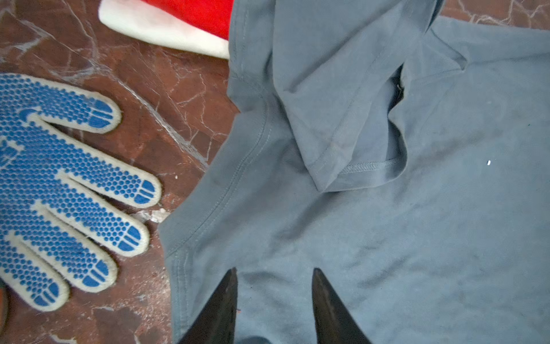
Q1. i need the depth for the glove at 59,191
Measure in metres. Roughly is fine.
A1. 0.16

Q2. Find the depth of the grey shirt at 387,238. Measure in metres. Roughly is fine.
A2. 0.19

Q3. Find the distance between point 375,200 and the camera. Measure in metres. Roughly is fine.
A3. 0.19

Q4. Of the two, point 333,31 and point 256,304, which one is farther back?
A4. point 256,304

